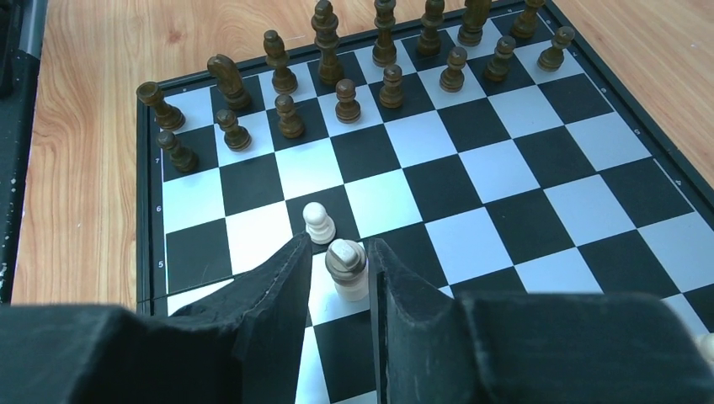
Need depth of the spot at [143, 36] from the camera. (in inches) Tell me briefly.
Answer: 12.4 inches from the camera.
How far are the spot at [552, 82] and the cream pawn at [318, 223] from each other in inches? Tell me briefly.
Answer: Estimated: 7.3 inches.
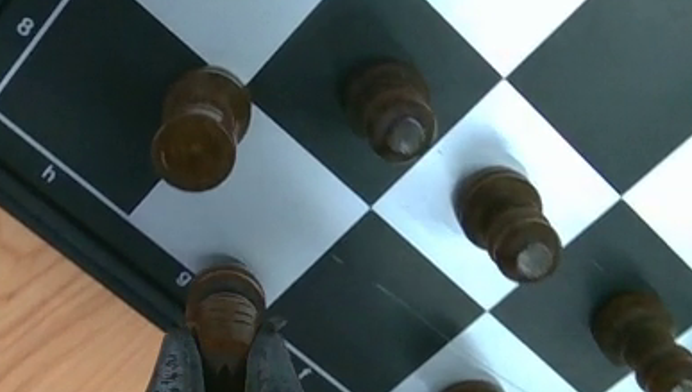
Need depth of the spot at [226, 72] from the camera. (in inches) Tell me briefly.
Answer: 5.8 inches from the camera.
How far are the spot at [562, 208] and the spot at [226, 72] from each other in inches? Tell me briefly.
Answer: Estimated: 2.9 inches.
